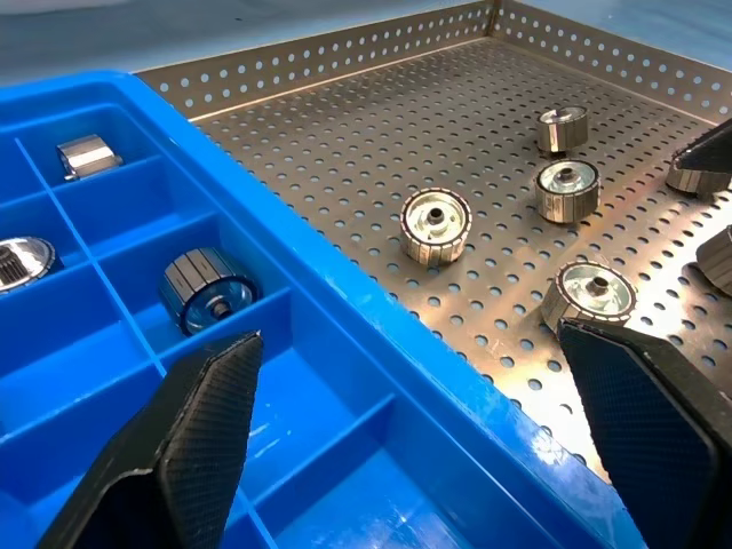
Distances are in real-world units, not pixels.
Let me check the distance from pixel (87, 167) to pixel (295, 146). Round it. Tell me briefly.
Somewhere around 0.16m.
Give me the depth of pixel (295, 146). Round it. Tell me briefly.
The camera is 0.33m from pixel (295, 146).
Given 0.082m, is pixel (248, 187) nearer the camera than that?
no
How far off is pixel (211, 471) from whoever took this picture? Round it. Tell me briefly.
Depth: 0.07m.
Which of pixel (5, 307) and pixel (184, 480) is at the front, depth-wise? Tell me briefly.
Should be pixel (184, 480).
Between pixel (5, 307) and pixel (184, 480), what's the distance? Round it. Tell me briefly.
Approximately 0.14m.
Which object lies further away from the lens, pixel (693, 254) or pixel (87, 167)? Tell me briefly.
I think pixel (693, 254).
